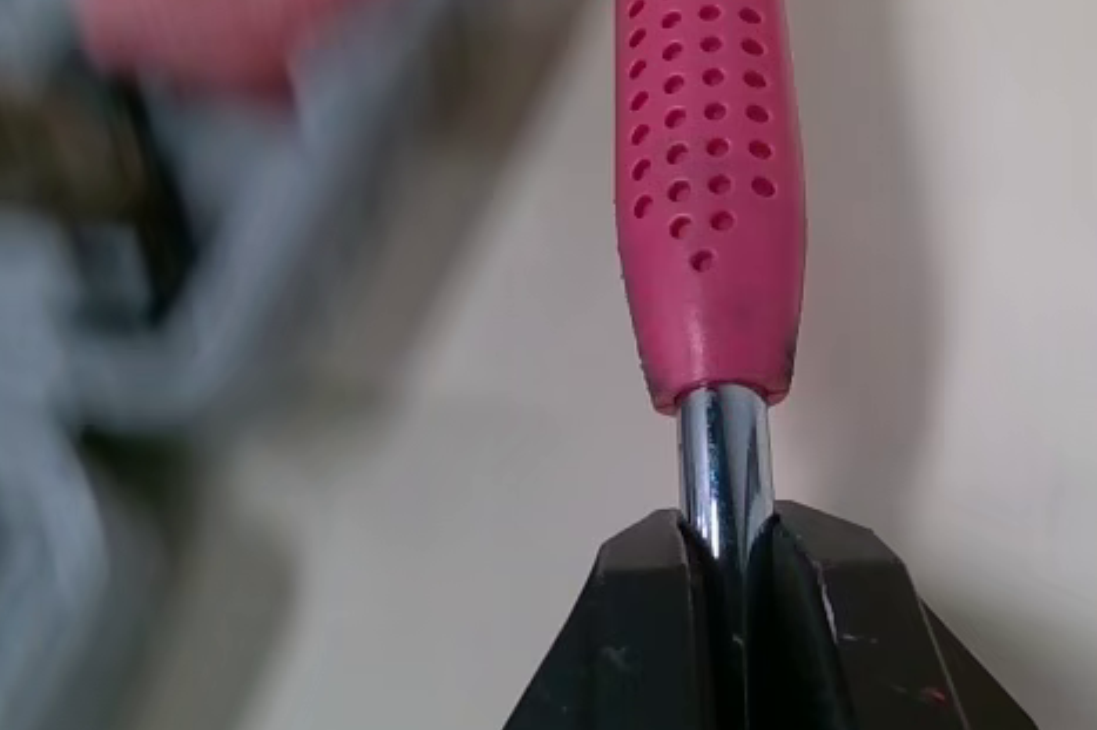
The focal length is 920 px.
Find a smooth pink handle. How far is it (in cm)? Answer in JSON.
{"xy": [708, 132], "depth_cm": 10.4}
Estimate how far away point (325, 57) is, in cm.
13.4
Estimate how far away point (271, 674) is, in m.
0.122
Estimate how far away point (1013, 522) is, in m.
0.115
